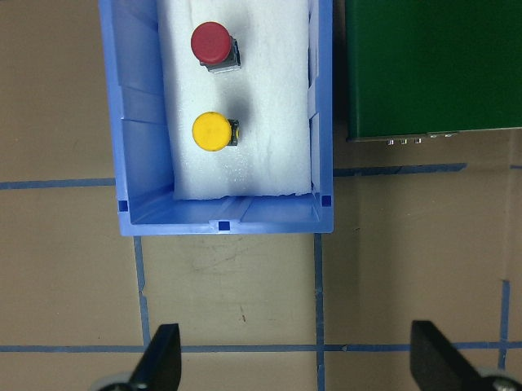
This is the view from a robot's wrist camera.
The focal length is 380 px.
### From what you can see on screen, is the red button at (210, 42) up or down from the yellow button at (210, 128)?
up

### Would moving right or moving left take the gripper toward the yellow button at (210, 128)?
left

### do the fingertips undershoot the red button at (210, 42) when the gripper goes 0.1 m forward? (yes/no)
Yes

